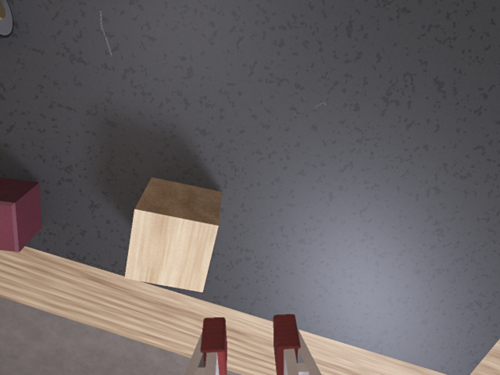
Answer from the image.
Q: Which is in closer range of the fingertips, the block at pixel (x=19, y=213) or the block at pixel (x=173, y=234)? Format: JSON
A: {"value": "block at pixel (x=173, y=234)"}
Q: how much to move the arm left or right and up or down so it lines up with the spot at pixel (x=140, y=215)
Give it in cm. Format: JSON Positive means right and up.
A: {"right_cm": -5.3, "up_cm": 0.1}
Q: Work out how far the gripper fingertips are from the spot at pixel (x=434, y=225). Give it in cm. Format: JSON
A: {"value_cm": 17.4}
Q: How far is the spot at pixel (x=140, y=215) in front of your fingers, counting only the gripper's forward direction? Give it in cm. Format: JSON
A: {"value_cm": 7.9}
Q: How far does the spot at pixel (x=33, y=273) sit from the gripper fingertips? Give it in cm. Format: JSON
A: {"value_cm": 19.7}
